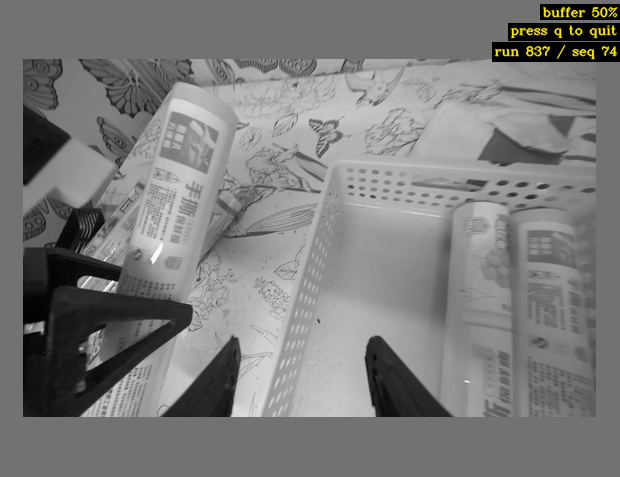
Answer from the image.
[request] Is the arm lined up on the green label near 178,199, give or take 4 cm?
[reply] no
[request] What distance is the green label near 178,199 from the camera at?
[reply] around 13.5 cm
